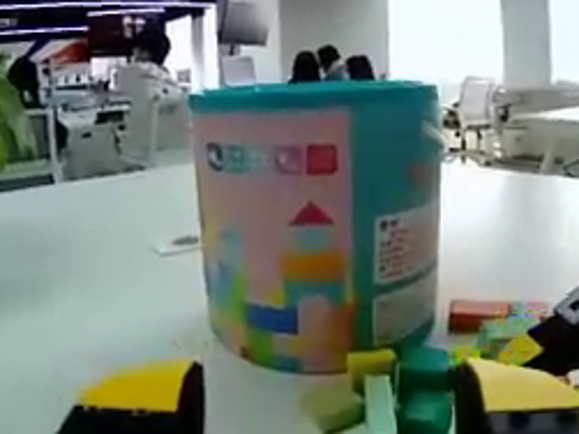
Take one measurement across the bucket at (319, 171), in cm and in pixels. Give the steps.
Physical span ≈ 17.1 cm
Edge pixels: (202, 232), (437, 221)
Span in the image = √((437 - 202)² + (232 - 221)²) = 235 px
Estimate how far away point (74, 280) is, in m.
0.494
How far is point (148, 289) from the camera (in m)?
0.482
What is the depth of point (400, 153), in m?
0.315
